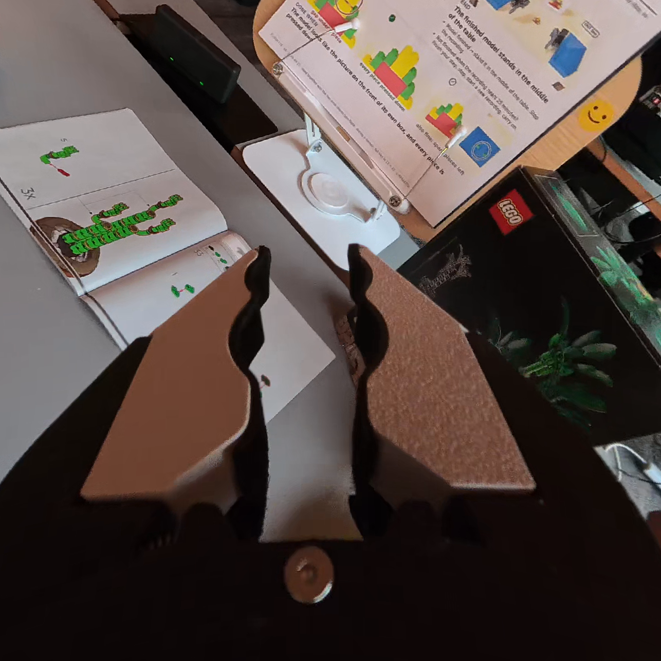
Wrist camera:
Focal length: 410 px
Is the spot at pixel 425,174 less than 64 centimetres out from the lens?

yep

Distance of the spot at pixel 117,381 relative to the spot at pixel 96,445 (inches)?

0.6 inches

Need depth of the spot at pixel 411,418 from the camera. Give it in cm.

7.7 centimetres

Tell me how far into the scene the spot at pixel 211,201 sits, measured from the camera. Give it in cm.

45.9 centimetres

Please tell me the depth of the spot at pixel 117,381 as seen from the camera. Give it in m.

0.083 metres

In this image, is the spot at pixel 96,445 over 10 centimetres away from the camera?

nope

